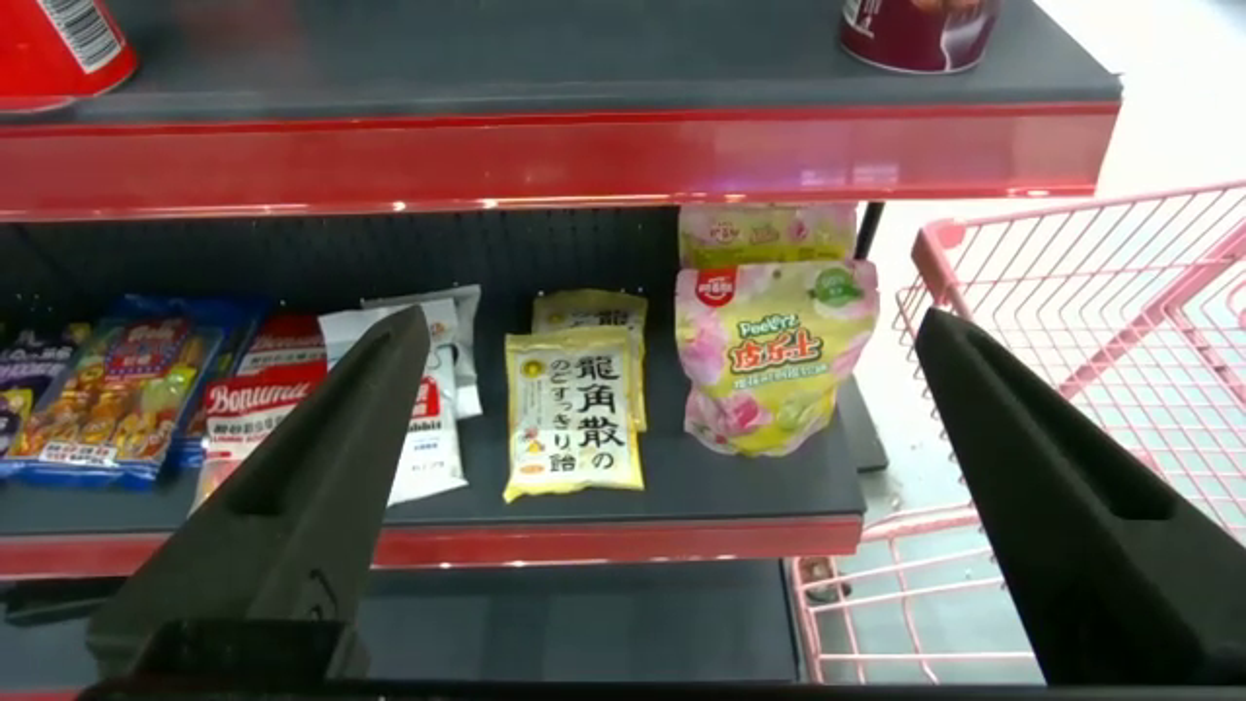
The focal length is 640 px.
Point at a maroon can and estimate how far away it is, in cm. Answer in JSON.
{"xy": [906, 36], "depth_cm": 31.9}
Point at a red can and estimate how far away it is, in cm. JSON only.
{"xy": [67, 55], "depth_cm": 28.0}
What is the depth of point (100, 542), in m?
0.591
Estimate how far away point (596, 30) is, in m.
0.349
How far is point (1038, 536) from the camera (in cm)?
8.7
